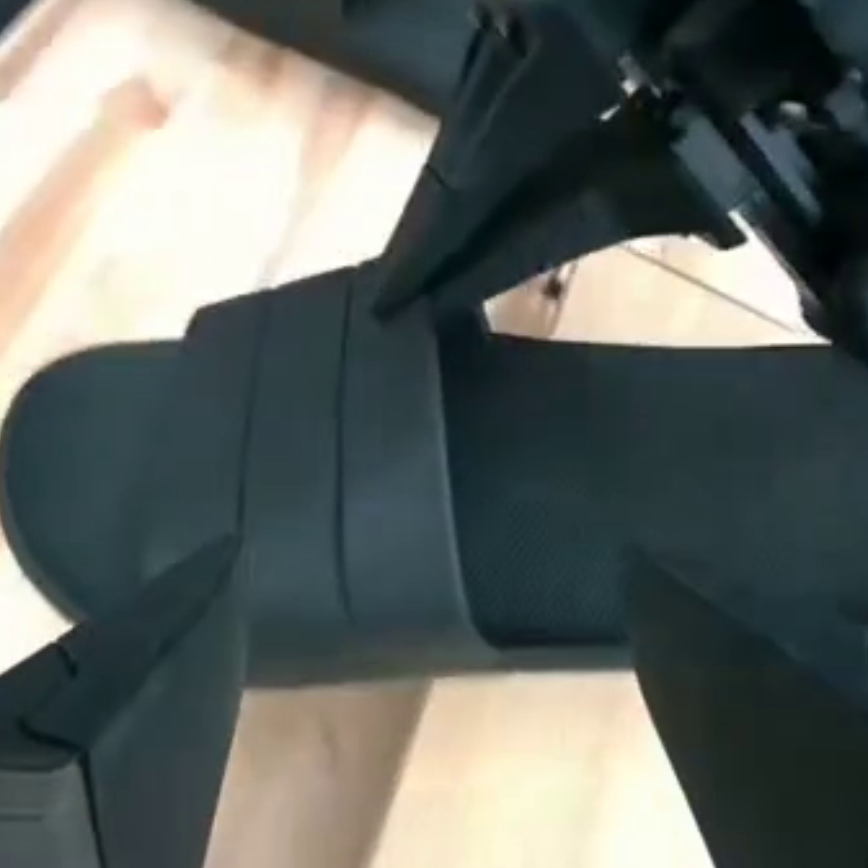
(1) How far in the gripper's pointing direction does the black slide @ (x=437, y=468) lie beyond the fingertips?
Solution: 0.073 m.
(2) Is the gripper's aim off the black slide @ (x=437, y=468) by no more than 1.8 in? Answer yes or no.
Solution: Yes.
